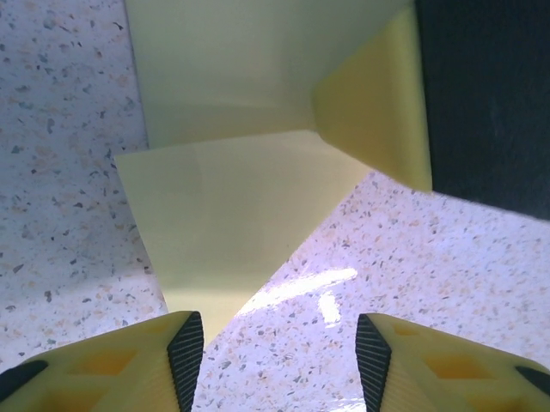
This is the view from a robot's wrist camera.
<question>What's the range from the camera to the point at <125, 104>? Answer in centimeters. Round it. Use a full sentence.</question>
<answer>The point at <125, 104> is at a depth of 12 centimeters.</answer>
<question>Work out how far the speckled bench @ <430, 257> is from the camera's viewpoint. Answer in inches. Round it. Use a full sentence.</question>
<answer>The camera is separated from the speckled bench @ <430, 257> by 7 inches.</answer>
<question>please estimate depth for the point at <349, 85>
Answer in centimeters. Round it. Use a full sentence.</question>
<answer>From the lens, the point at <349, 85> is about 8 centimeters away.</answer>
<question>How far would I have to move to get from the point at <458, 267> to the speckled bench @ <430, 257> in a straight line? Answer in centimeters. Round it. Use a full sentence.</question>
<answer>The Euclidean distance from the point at <458, 267> to the speckled bench @ <430, 257> measures 2 centimeters.</answer>
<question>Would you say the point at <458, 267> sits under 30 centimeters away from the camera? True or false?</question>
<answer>True</answer>
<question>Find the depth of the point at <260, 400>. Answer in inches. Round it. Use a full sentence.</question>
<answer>The point at <260, 400> is at a depth of 6 inches.</answer>
